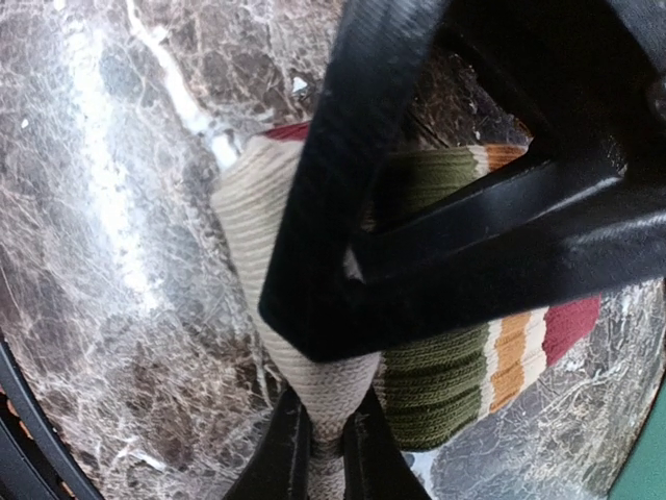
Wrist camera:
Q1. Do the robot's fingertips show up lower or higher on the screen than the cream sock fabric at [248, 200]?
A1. The robot's fingertips are lower in the frame.

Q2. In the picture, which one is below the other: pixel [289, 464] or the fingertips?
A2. Pixel [289, 464] appears below the fingertips in the picture.

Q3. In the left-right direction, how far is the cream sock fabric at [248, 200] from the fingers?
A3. Should be 1.4 cm to the left.

